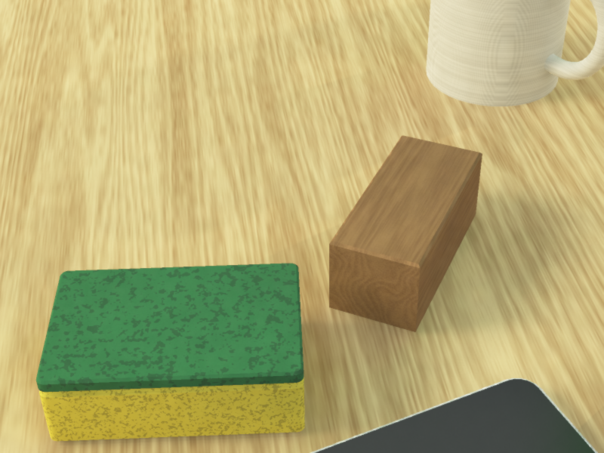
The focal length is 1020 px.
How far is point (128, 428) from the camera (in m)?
0.39
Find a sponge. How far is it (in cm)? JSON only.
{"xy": [174, 352], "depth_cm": 38.4}
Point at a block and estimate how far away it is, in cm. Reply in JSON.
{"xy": [404, 232], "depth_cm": 43.3}
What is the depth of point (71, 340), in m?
0.39
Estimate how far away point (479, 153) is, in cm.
47.9
